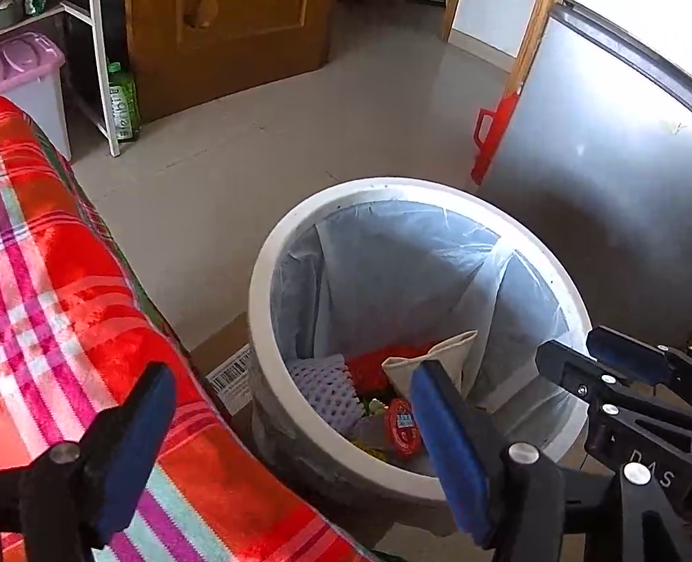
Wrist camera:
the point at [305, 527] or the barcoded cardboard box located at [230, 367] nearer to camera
The point at [305, 527].
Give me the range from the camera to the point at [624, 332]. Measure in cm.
About 63.8 cm from the camera.
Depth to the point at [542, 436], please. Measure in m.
Depth: 0.241 m.
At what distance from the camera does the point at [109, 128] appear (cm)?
Maybe 92.9 cm.
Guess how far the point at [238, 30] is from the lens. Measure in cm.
Estimated at 112.3 cm.
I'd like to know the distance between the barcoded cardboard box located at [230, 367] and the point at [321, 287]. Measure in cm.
Roughly 21.6 cm in a straight line.
